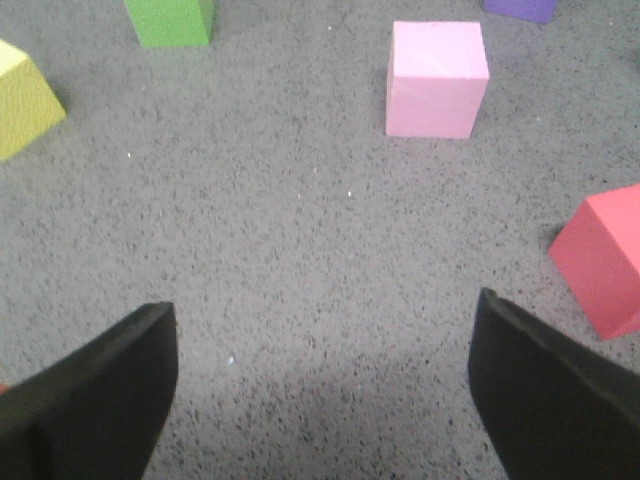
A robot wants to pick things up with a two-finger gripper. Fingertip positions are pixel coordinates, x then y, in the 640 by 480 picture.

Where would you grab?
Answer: [[375, 81], [489, 85]]

